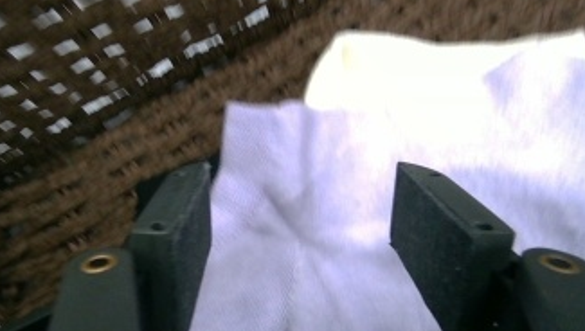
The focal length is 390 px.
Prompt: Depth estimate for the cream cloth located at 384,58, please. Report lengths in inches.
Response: Approx. 5.9 inches

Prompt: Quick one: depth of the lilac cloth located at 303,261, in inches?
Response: Approx. 4.7 inches

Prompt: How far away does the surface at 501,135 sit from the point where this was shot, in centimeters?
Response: Approx. 12.5 centimeters

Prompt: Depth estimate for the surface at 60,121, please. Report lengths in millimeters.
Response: Approx. 159 millimeters

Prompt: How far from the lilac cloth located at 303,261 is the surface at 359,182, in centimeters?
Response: Approx. 3.2 centimeters

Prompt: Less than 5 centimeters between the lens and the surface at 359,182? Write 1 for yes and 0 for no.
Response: 0

